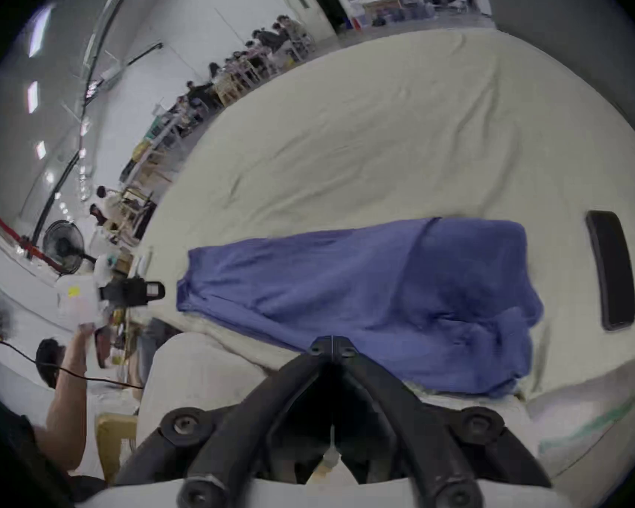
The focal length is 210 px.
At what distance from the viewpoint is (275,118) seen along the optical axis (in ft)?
2.004

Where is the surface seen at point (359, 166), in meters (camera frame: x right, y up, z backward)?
(0.069, 0.143, -0.323)

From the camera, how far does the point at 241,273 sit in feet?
1.116

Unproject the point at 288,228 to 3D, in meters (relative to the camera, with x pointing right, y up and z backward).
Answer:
(-0.048, 0.041, -0.340)

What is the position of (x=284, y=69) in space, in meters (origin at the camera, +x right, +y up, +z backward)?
(-0.806, 4.046, -3.447)

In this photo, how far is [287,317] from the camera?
268 mm

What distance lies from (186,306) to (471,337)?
498mm

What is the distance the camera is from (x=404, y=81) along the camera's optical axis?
0.381 m

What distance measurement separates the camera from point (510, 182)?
188 mm

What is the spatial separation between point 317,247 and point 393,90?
0.430m

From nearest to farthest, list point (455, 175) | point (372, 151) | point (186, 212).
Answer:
point (455, 175) → point (372, 151) → point (186, 212)

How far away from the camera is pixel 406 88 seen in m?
0.365

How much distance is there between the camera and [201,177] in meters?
0.712

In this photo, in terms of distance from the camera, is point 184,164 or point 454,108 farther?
point 184,164

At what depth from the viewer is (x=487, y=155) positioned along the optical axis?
217mm

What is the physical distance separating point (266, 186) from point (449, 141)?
364mm

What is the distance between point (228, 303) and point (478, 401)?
1.196ft

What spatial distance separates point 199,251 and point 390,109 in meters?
0.525

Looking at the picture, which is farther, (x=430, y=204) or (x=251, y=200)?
(x=251, y=200)

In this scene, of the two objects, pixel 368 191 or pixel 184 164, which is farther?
pixel 184 164

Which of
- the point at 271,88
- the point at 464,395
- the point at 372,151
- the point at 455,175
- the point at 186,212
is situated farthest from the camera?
the point at 271,88

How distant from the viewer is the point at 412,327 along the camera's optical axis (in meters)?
0.190

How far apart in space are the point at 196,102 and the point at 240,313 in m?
6.357
